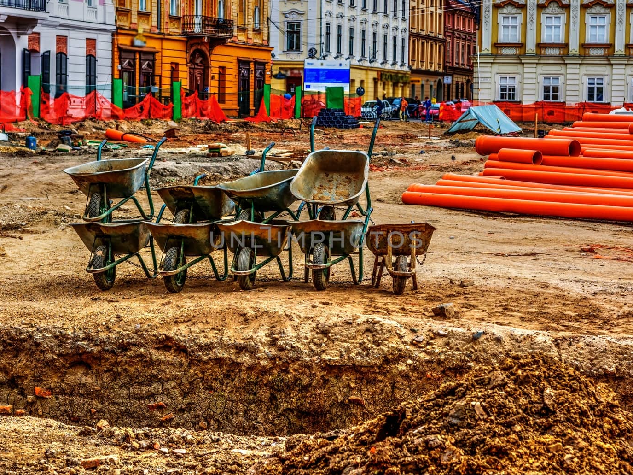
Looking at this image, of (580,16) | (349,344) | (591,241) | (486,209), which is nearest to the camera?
(349,344)

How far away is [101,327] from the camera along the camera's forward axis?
6664 millimetres

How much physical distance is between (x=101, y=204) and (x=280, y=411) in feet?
11.3

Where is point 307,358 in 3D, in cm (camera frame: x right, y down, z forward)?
(-6, 84, 618)

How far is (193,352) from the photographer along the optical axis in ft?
20.9

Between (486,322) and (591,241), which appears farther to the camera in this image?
(591,241)

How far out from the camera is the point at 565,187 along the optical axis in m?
16.0

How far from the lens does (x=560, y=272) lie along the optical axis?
947cm

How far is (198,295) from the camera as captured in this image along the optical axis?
25.5ft

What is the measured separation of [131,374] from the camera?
6368mm

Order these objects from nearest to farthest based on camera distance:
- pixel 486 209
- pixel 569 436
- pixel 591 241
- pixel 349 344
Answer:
pixel 569 436
pixel 349 344
pixel 591 241
pixel 486 209

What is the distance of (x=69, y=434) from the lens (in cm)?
548

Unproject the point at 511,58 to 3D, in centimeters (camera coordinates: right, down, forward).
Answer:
(1127, -1032, 5118)

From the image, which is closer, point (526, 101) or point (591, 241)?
point (591, 241)

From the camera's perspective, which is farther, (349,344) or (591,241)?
(591,241)

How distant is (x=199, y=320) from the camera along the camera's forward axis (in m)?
6.73

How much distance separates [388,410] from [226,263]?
9.93 ft

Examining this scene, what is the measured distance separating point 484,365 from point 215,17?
1642 inches

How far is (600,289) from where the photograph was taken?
8178mm

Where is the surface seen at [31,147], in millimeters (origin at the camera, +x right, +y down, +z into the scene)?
(-7594, -2388, 23545)

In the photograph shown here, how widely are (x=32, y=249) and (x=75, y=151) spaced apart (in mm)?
11341

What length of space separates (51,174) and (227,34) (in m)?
30.8

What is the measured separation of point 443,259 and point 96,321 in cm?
472
